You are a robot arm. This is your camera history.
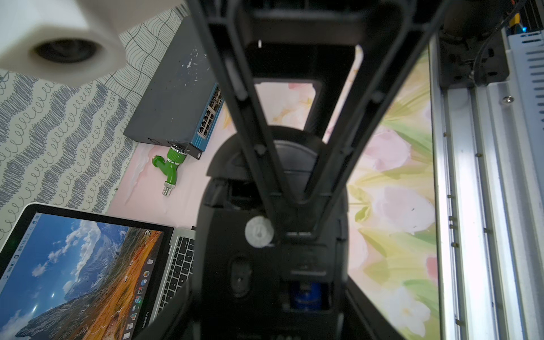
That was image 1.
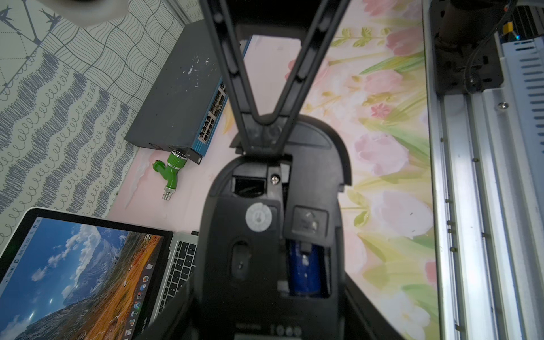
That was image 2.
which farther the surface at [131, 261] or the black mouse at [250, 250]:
The surface at [131, 261].
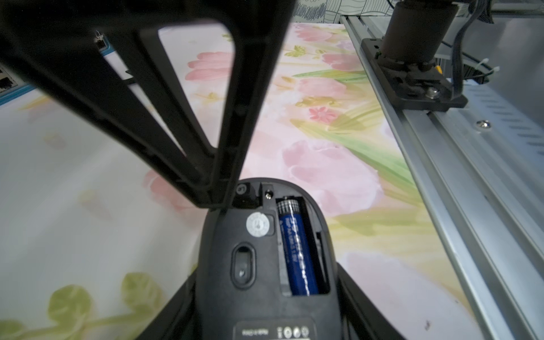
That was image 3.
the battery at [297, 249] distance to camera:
3 inches.
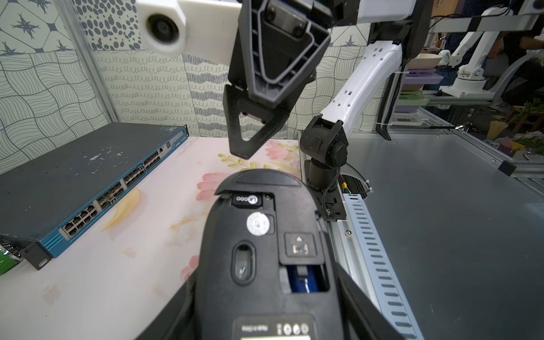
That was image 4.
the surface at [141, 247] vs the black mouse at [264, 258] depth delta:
10 inches.
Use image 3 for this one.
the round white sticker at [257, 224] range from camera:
3 inches.
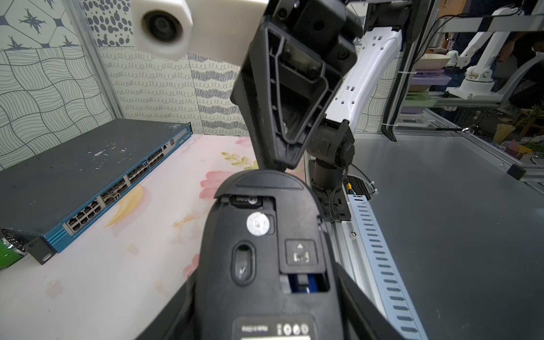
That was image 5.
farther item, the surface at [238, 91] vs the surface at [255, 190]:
The surface at [238, 91].
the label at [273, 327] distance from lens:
2 inches.
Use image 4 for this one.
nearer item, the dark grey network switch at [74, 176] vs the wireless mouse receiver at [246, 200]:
The wireless mouse receiver.
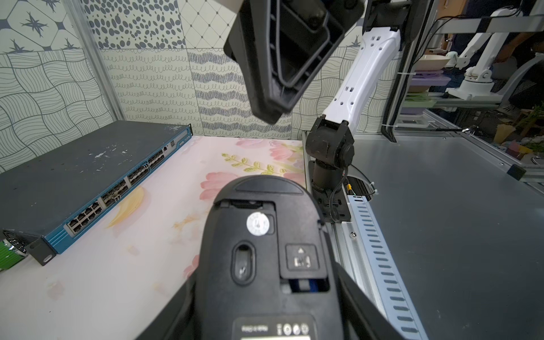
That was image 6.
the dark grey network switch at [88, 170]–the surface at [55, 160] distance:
5 inches.
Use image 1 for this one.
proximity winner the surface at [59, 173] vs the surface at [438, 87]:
The surface at [438, 87].
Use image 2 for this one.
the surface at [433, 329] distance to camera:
8 inches.
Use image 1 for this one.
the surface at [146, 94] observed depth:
23 inches.
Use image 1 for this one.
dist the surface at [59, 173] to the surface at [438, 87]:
31 inches.
